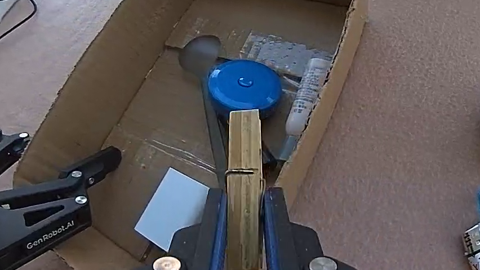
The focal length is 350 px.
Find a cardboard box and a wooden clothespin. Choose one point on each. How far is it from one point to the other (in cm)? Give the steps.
Cardboard box: at (107, 55), depth ≈ 25.3 cm
Wooden clothespin: at (244, 185), depth ≈ 12.1 cm
Gap in the image plane ≈ 12.6 cm
Depth gap = 25.3 − 12.1 = 13.2 cm
Straight-line distance = √(gap in the image plane² + depth gap²) = √(12.6² + 13.2²) = 18.2 cm
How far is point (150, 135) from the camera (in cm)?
26.0
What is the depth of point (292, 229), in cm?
9.7
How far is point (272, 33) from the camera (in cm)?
27.2
